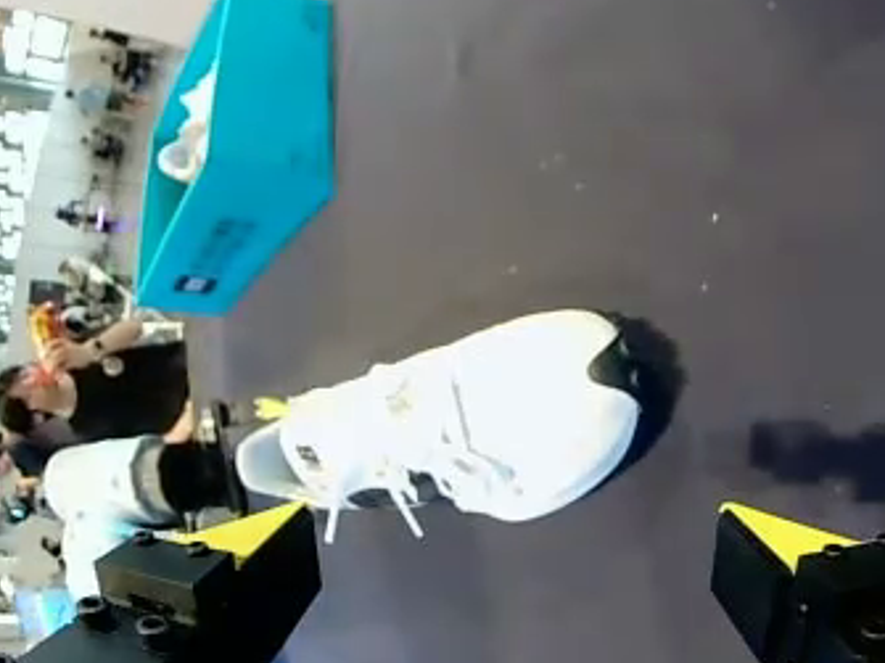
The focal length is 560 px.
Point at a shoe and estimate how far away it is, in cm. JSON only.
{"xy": [508, 421], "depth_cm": 25.5}
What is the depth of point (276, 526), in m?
0.095
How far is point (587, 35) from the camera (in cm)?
32.3
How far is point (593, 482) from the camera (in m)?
0.261
